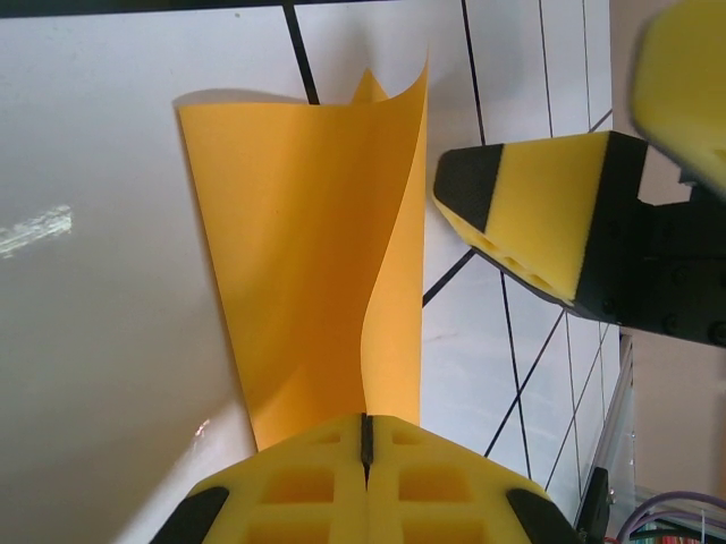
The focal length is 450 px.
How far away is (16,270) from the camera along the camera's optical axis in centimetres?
6.9

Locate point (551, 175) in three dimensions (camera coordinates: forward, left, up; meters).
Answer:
(0.143, -0.061, 0.032)

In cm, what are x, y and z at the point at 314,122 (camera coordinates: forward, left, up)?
(11.2, 1.1, 3.8)

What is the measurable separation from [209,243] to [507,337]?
180mm

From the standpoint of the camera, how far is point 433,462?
70mm

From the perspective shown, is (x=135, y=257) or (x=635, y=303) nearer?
(x=135, y=257)

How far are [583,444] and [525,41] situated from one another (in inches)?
13.11

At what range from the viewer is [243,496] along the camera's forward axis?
0.061 metres

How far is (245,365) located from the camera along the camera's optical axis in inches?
4.04

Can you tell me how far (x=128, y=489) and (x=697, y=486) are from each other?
0.791m

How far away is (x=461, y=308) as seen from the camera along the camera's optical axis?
0.620ft

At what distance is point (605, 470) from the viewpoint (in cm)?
43.9

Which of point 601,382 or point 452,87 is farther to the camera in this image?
point 601,382

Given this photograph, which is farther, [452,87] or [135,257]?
[452,87]

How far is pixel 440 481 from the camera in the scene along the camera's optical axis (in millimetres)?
70

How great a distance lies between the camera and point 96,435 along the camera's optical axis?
79 mm

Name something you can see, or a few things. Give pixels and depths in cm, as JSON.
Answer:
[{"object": "paper plane", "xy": [307, 251], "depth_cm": 11.0}]

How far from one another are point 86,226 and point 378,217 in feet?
0.202
